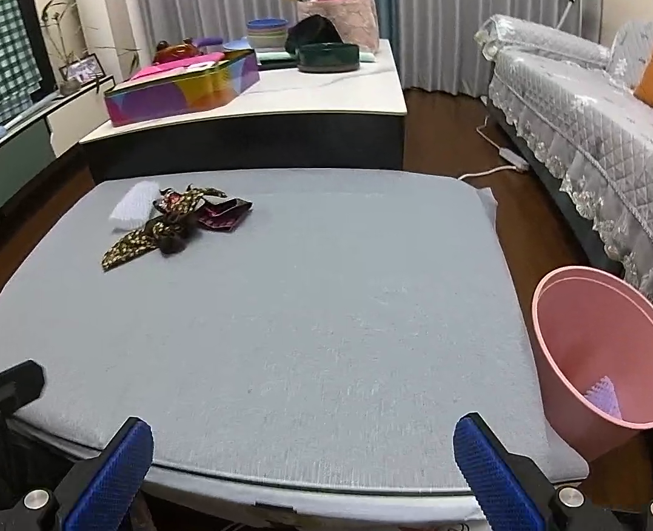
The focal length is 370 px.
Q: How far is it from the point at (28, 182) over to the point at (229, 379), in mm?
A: Roughly 1558 millimetres.
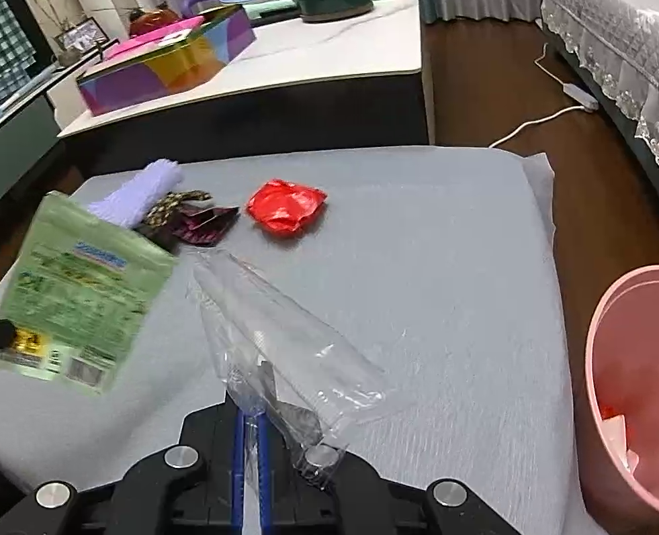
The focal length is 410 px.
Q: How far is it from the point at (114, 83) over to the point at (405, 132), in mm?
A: Roughly 431 millimetres.
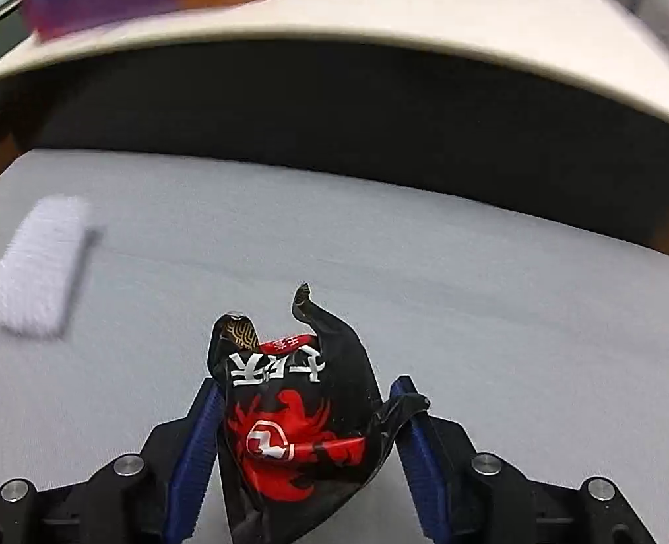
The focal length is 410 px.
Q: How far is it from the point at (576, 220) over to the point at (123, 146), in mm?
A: Roughly 334 millimetres.
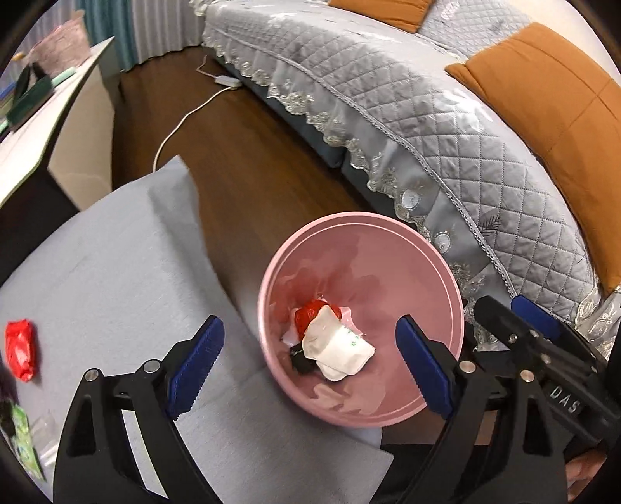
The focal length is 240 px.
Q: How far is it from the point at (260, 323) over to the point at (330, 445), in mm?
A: Roughly 146 millimetres.
